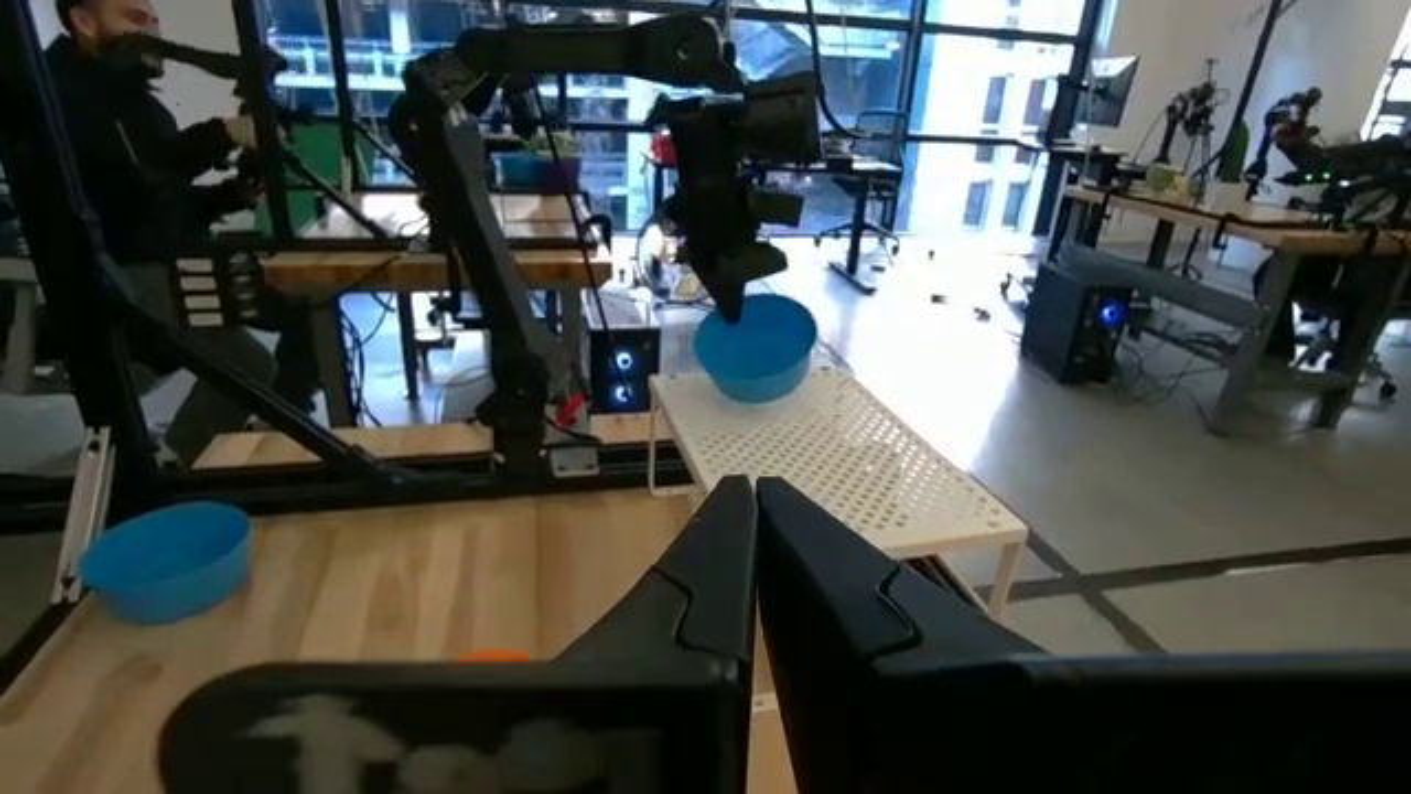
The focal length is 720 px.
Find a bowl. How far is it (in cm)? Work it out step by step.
Location: (757, 349)
Edges: (706, 370), (814, 326)
Size in pixels = √((814 − 706)² + (370 − 326)²) = 117 px
Physical size ≈ 12.2 cm
Distance = focal length × physical size ÷ size in pixels = 720 × 12.2 ÷ 117 = 75.1 cm
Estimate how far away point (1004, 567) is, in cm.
54.0
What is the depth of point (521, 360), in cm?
72.8
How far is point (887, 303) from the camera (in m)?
4.598
